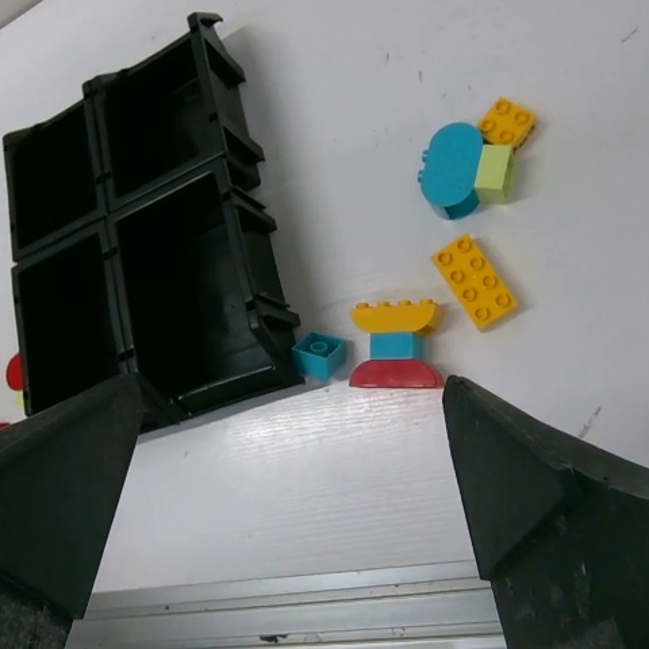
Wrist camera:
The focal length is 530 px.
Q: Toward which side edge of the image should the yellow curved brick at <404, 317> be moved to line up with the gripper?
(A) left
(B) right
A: (A) left
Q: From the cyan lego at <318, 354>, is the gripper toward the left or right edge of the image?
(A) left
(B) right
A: (A) left
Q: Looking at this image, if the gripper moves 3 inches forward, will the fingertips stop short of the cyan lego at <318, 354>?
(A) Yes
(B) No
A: (A) Yes
